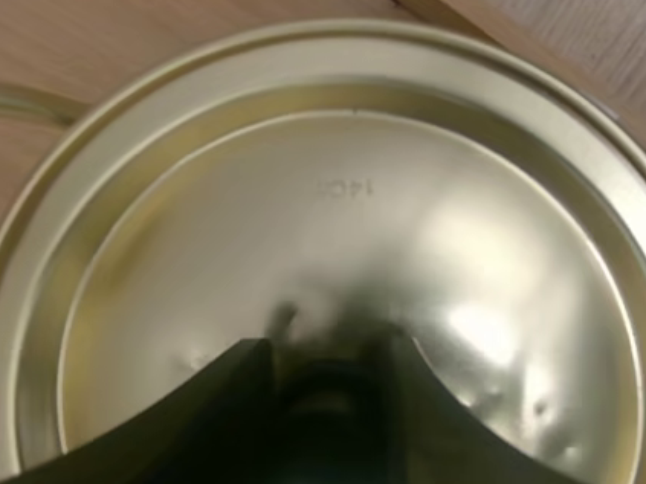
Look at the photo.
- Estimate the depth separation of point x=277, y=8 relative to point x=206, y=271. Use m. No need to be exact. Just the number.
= 0.06
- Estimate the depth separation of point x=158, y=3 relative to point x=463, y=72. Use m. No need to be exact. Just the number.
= 0.08
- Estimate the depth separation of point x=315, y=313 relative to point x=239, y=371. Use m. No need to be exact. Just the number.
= 0.02
